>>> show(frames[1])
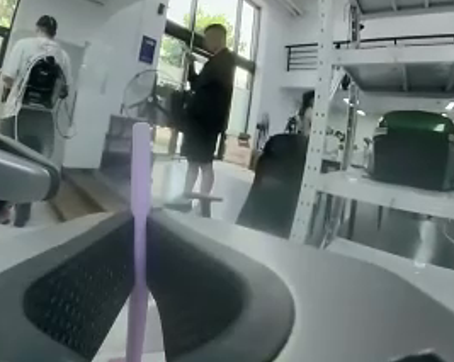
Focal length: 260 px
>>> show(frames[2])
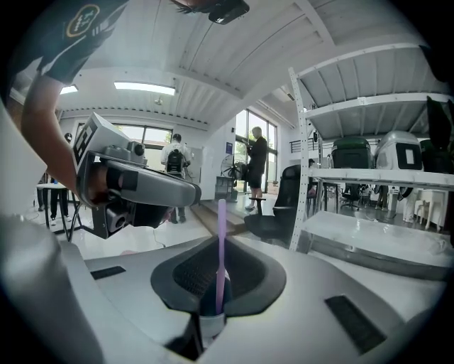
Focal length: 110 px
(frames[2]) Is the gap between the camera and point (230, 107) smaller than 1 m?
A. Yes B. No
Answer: B
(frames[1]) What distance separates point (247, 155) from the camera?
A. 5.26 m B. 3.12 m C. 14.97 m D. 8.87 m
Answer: A
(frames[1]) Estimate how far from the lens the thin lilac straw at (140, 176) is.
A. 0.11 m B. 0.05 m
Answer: A
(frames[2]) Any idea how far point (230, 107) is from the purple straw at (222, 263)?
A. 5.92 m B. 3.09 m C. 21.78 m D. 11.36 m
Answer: B
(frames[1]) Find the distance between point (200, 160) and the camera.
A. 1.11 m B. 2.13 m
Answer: B
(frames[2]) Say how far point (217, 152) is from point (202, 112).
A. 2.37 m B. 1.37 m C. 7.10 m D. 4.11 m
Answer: B
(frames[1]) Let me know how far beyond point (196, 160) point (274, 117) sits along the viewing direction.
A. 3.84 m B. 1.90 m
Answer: A
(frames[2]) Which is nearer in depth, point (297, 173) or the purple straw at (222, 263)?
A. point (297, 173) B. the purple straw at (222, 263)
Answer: B
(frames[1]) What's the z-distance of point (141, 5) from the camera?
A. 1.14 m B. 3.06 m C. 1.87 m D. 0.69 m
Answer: B
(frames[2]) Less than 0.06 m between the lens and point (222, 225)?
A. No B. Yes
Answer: A
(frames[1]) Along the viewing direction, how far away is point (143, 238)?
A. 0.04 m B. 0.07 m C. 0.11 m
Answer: C
